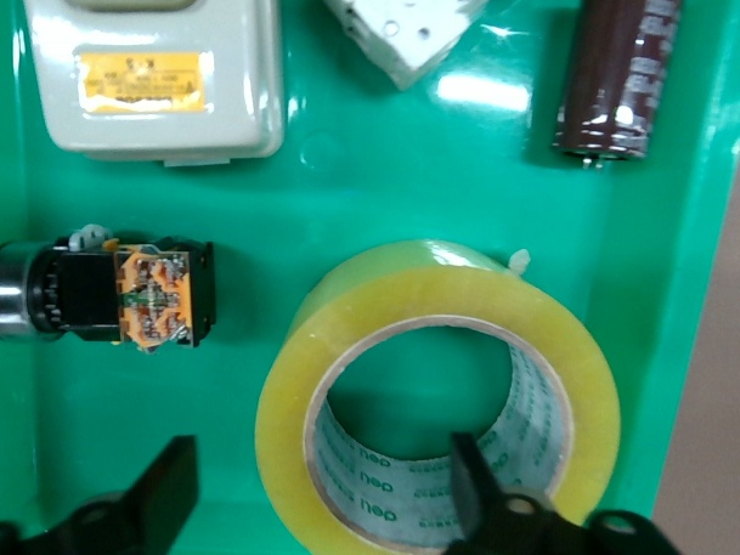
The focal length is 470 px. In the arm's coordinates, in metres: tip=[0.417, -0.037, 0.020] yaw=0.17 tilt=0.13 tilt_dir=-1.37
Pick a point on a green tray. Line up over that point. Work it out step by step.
Green tray: at (379, 165)
Going straight down, the gripper lands at: (325, 446)
Error right in the picture ≈ 0.022 m
Error up in the picture ≈ 0.096 m
Picture right, in the arm's axes = (cos(yaw), sin(yaw)) = (cos(0.17), sin(0.17)) = (0.986, 0.169)
Picture up, in the arm's axes = (-sin(yaw), cos(yaw)) = (-0.169, 0.986)
Move = error right · picture right + error up · picture up = 0.022 · (0.986, 0.169) + 0.096 · (-0.169, 0.986) = (0.005, 0.098) m
Target = tip + move = (0.417, -0.037) + (0.005, 0.098) = (0.422, 0.061) m
Length of the move = √(0.005² + 0.098²) = 0.098 m
Lined up before the move (within 0.02 m)? 0.098 ≥ 0.02, so no
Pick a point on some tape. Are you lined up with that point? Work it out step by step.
Tape: at (346, 499)
Going straight down, the gripper lands at: (325, 446)
Error right in the picture ≈ 0.007 m
Error up in the picture ≈ -0.012 m
Picture right, in the arm's axes = (cos(yaw), sin(yaw)) = (cos(0.17), sin(0.17)) = (0.986, 0.169)
Picture up, in the arm's axes = (-sin(yaw), cos(yaw)) = (-0.169, 0.986)
Move = error right · picture right + error up · picture up = 0.007 · (0.986, 0.169) + (-0.012) · (-0.169, 0.986) = (0.009, -0.011) m
Target = tip + move = (0.417, -0.037) + (0.009, -0.011) = (0.426, -0.048) m
Length of the move = √(0.009² + (-0.011)²) = 0.014 m
Lined up (within 0.02 m)? 0.014 < 0.02, so yes
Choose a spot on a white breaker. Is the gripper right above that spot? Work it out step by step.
White breaker: at (158, 63)
Going straight down, the gripper lands at: (325, 446)
Error right in the picture ≈ -0.036 m
Error up in the picture ≈ 0.122 m
Picture right, in the arm's axes = (cos(yaw), sin(yaw)) = (cos(0.17), sin(0.17)) = (0.986, 0.169)
Picture up, in the arm's axes = (-sin(yaw), cos(yaw)) = (-0.169, 0.986)
Move = error right · picture right + error up · picture up = -0.036 · (0.986, 0.169) + 0.122 · (-0.169, 0.986) = (-0.056, 0.114) m
Target = tip + move = (0.417, -0.037) + (-0.056, 0.114) = (0.361, 0.077) m
Length of the move = √((-0.056)² + 0.114²) = 0.127 m
Lined up (within 0.02 m)? 0.127 ≥ 0.02, so no
